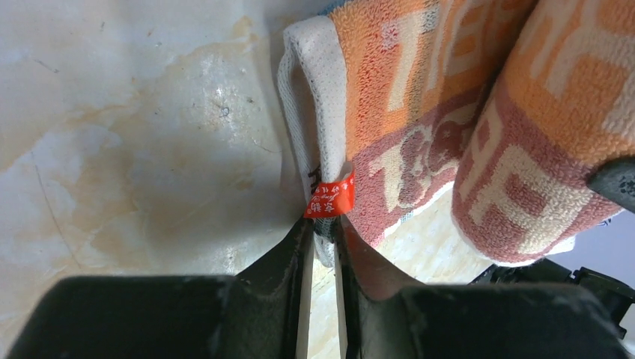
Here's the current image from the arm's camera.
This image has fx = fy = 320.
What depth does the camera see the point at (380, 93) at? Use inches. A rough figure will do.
around 5in

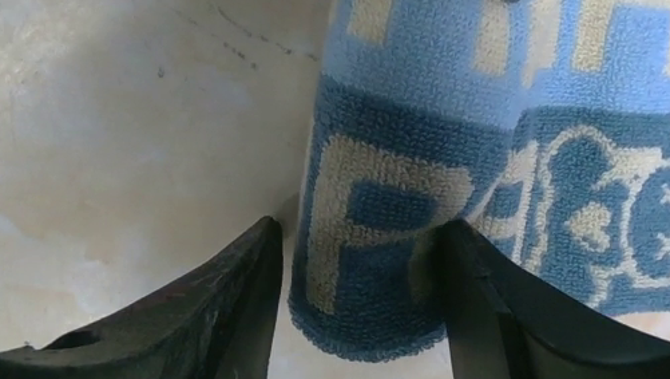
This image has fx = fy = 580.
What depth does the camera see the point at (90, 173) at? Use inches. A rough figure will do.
around 5in

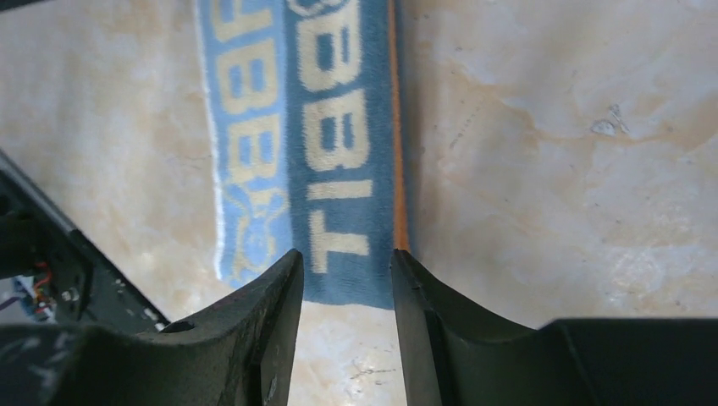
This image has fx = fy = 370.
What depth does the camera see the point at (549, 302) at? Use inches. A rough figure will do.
around 6in

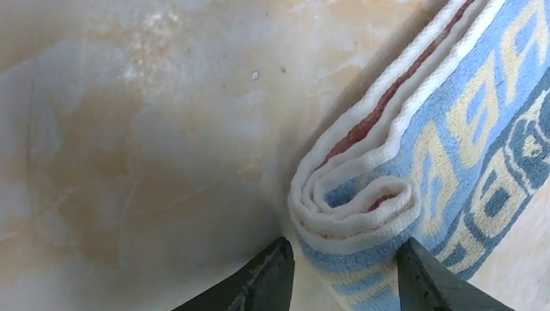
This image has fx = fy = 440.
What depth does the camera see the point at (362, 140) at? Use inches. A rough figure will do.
around 5in

